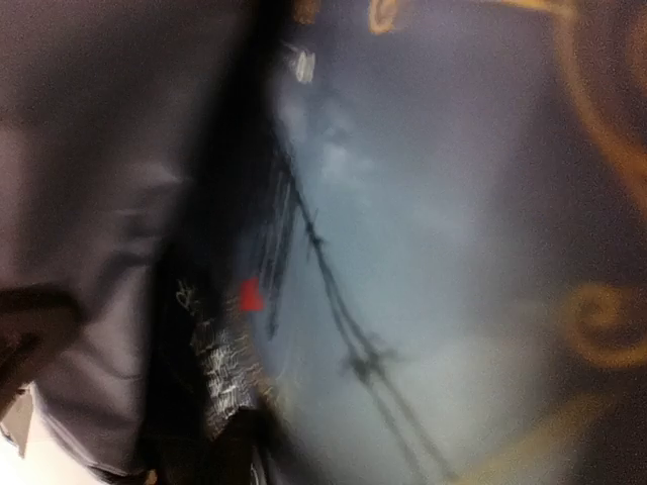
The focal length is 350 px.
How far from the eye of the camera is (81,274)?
0.319 feet

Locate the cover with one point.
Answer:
(455, 254)

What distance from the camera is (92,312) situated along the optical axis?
0.10 m
